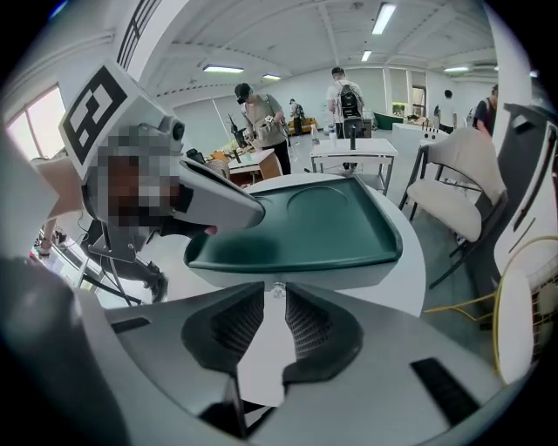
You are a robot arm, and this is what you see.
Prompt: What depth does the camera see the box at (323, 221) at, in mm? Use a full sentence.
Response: Looking through the camera, the box at (323, 221) is about 150 mm away.

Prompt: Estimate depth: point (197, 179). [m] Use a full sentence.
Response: Measured from the camera, point (197, 179) is 0.082 m away.

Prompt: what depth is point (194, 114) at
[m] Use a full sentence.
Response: In camera coordinates, point (194, 114) has a depth of 3.227 m.

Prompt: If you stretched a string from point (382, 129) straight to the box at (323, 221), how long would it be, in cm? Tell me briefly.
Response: Straight-line distance, point (382, 129) to the box at (323, 221): 677.9 cm.

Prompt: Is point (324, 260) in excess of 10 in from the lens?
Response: no

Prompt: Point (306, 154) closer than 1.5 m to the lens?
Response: no

